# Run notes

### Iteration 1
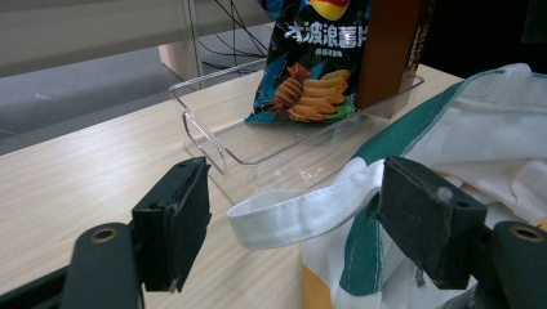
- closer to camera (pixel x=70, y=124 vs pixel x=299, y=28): pixel x=299, y=28
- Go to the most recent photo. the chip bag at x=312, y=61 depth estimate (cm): 30

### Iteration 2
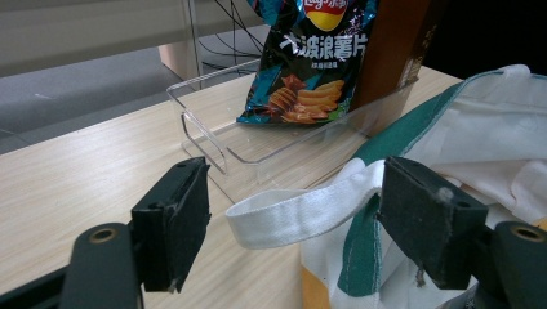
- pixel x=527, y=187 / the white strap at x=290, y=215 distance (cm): 25
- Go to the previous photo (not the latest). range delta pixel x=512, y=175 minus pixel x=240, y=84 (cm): -10

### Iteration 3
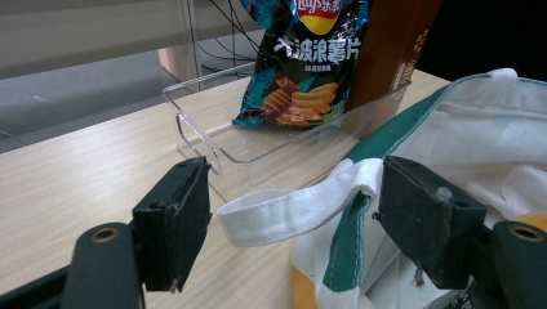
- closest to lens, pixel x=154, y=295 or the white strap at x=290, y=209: white strap at x=290, y=209
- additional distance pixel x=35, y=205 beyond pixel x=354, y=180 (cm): 15
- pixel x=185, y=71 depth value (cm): 173

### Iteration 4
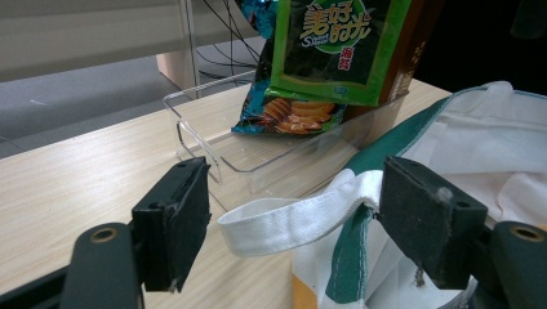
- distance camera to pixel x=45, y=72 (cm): 119
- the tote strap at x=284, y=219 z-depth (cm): 16

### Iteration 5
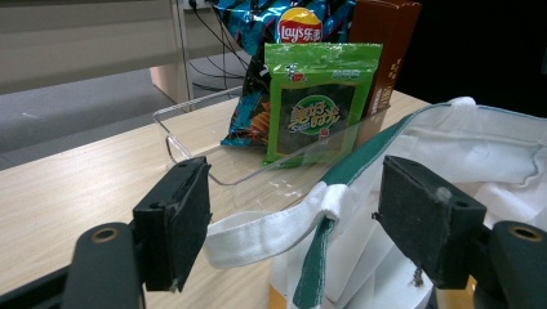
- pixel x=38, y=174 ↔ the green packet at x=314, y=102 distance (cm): 34
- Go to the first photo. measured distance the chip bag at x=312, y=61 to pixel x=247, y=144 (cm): 13
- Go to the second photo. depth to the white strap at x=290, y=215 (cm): 15
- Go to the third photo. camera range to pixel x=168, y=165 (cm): 32
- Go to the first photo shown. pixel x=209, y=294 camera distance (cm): 21
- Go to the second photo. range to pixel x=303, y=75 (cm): 31
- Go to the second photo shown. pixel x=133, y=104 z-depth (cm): 160
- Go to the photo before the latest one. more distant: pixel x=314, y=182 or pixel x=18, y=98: pixel x=18, y=98
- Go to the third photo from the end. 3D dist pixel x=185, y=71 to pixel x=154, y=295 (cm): 171
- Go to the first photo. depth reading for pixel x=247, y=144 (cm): 35
